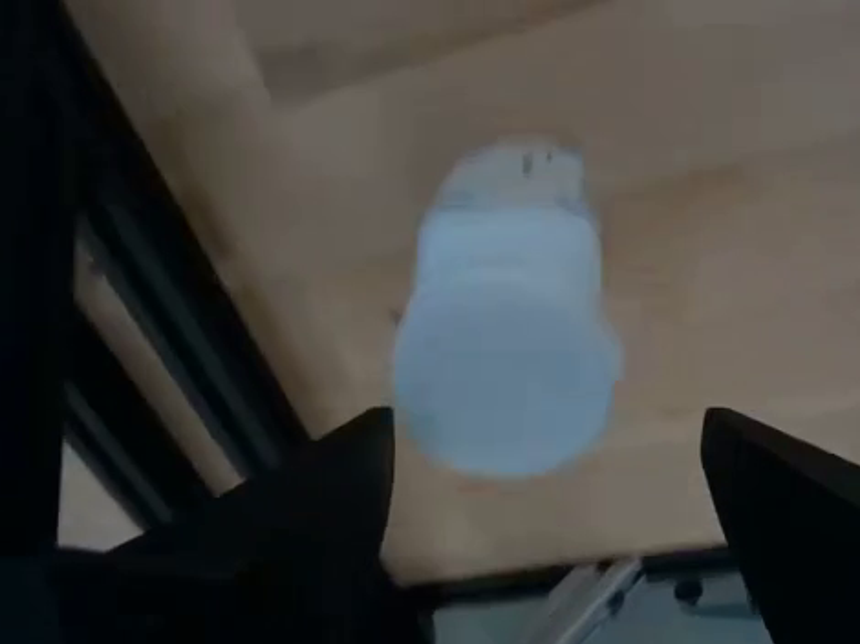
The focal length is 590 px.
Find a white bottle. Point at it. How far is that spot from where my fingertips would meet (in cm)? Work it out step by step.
Where the fingertips would meet: at (556, 437), depth ≈ 11.0 cm
White bottle: at (507, 346), depth ≈ 10.1 cm
Ahead = object depth - fingertip depth = 10.1 - 11.0 = -0.9 cm
Right of the fingertips ≈ -0.9 cm
Down from the fingertips ≈ -1.7 cm
Distance = sqrt(ahead^2 + right^2 + down^2) = sqrt((-0.9)^2 + (-0.9)^2 + (-1.7)^2) = 2.1 cm
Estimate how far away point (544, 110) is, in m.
0.159
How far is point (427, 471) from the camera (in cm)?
23.1
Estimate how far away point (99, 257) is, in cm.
17.0
